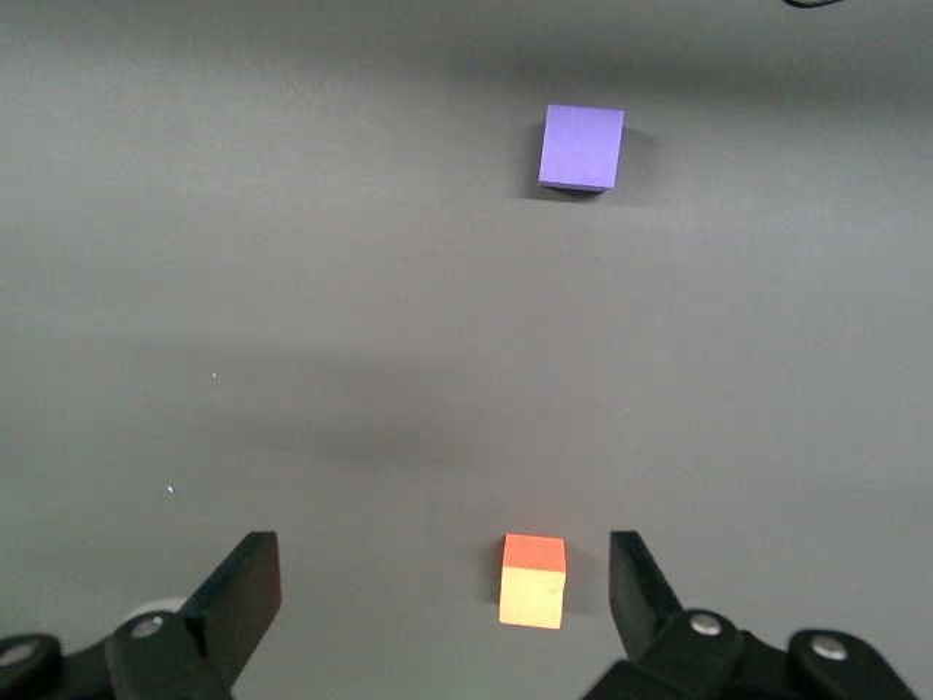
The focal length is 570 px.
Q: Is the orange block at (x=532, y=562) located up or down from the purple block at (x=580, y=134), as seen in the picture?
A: down
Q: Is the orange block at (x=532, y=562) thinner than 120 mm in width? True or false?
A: true
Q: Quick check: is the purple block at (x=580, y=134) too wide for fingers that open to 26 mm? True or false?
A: true
